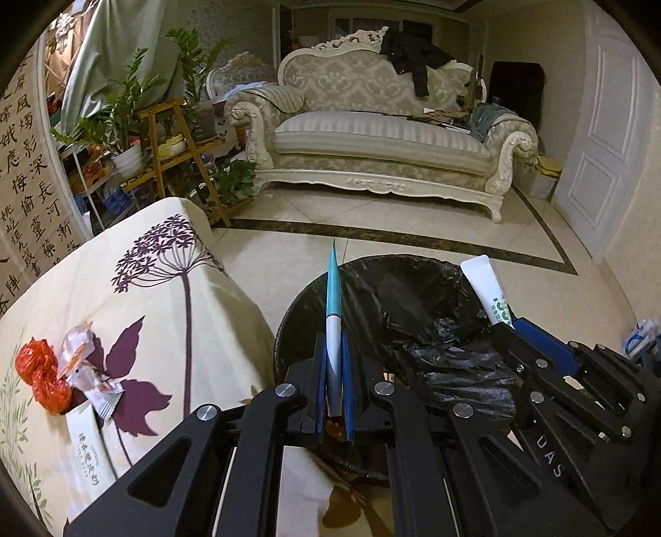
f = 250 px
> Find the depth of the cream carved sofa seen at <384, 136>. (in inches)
Around 46.1in.
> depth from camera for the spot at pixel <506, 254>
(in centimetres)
Looks like 117.4cm.
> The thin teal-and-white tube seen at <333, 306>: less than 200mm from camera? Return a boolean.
True
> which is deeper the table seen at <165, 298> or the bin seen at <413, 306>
The bin lies farther out.
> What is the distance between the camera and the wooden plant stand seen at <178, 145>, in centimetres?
Estimated at 87.6cm.
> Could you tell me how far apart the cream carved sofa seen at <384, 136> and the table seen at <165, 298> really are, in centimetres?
About 131.5cm.
